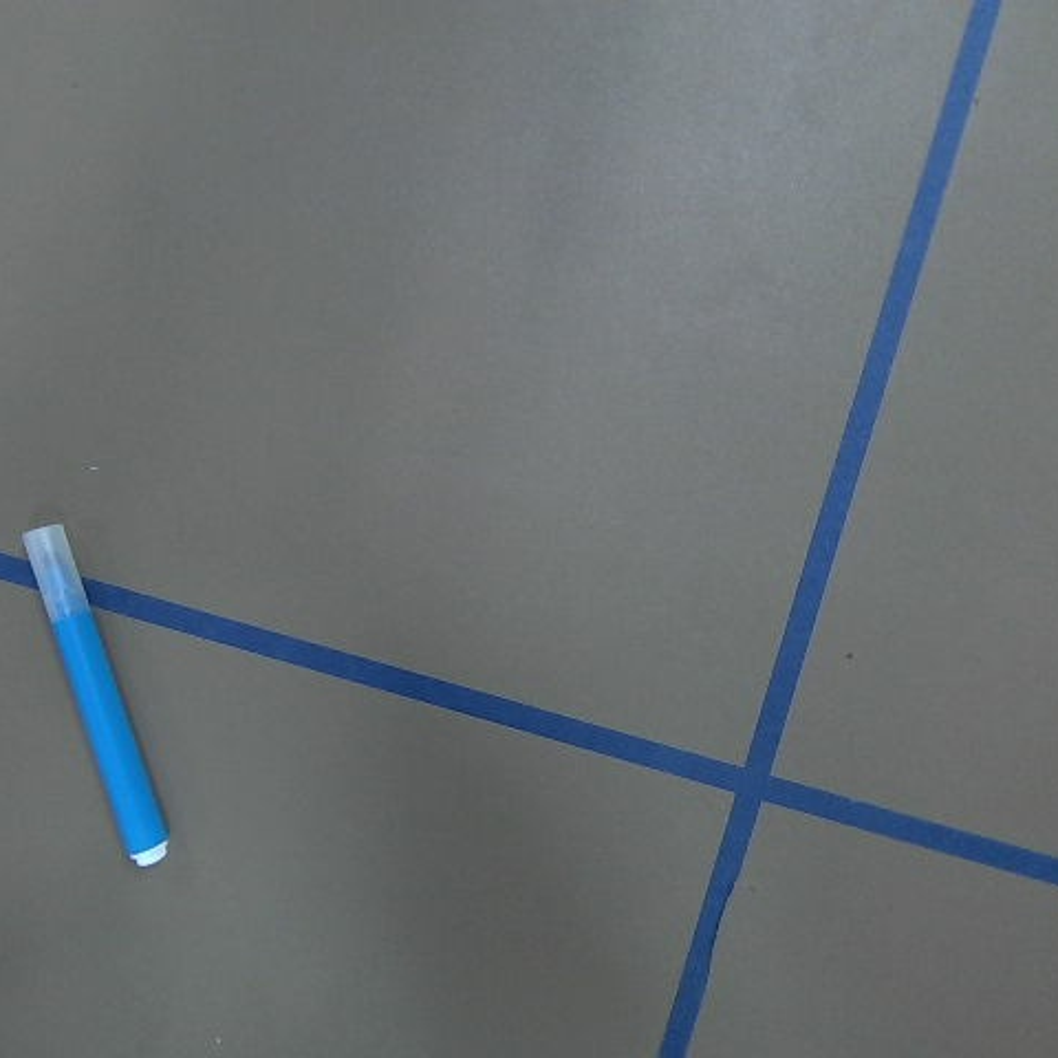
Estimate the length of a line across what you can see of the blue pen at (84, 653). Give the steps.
Actual span ~ 13.3 cm
Edge pixels: (42, 528), (154, 863)
Apparent span = sqrt((154 - 42)**2 + (863 - 528)**2) = 353 px
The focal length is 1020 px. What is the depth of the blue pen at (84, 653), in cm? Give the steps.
Depth = focal length * actual span / apparent span = 1020 * 13.3 / 353 = 38.4 cm
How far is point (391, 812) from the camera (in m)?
0.392
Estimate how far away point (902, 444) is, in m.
0.386
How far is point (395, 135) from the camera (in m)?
0.391
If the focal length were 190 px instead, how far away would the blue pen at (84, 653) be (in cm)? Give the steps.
Depth = focal length * actual span / apparent span = 190 * 13.3 / 353 = 7.2 cm
